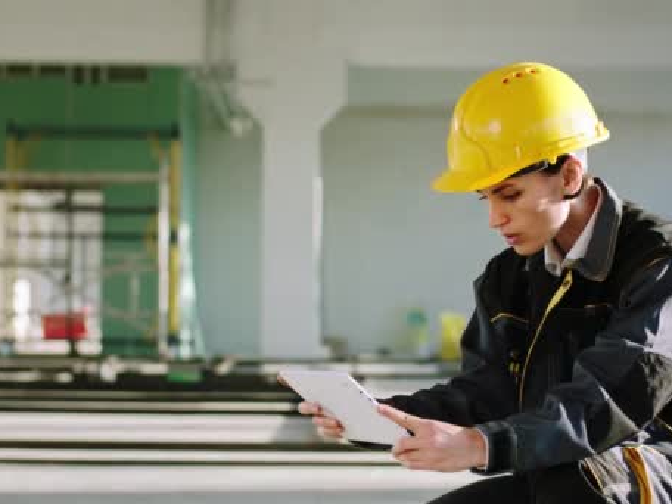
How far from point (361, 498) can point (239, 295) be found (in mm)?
12692

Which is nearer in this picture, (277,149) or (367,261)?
(277,149)

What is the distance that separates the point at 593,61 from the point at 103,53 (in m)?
5.53

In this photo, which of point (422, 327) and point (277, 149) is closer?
point (277, 149)

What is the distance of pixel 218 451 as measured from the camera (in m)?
5.50

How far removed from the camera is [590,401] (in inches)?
70.0

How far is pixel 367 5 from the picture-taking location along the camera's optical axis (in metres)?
12.0

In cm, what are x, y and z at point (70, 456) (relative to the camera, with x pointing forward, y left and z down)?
(532, 132, 101)

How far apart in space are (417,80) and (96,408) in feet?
33.8

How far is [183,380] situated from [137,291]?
5932 mm

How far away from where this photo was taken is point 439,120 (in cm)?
1733

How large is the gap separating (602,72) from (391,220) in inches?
159

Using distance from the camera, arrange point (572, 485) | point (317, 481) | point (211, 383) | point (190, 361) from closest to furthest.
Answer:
1. point (572, 485)
2. point (317, 481)
3. point (211, 383)
4. point (190, 361)

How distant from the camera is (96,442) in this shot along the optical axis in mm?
5722

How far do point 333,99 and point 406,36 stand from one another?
111cm

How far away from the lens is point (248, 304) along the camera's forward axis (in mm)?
16602

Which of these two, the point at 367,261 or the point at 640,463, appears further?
the point at 367,261

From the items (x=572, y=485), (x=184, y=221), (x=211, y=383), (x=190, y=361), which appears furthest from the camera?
(x=184, y=221)

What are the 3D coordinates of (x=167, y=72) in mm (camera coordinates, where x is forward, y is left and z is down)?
(15213, 2402, -2550)

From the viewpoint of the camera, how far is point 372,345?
661 inches

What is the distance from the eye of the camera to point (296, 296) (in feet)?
38.2

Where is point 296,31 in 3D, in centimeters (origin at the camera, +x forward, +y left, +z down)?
(1199, 44, -248)

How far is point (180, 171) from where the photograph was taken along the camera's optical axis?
14.9 m
